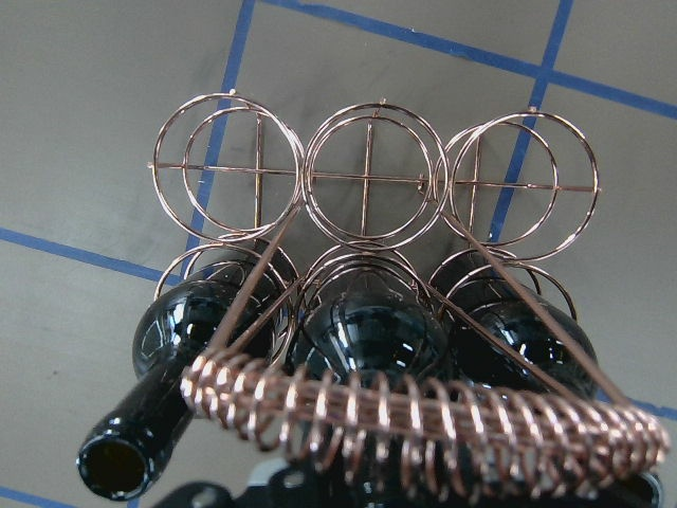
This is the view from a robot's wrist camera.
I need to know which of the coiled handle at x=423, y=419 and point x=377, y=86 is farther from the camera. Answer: point x=377, y=86
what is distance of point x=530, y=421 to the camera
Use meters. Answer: 0.087 meters
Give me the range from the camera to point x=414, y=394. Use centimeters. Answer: 9.0 centimeters
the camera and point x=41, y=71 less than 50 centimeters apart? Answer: yep
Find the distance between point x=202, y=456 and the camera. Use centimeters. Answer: 43.9 centimeters
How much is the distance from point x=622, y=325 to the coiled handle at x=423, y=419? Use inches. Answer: 15.5 inches
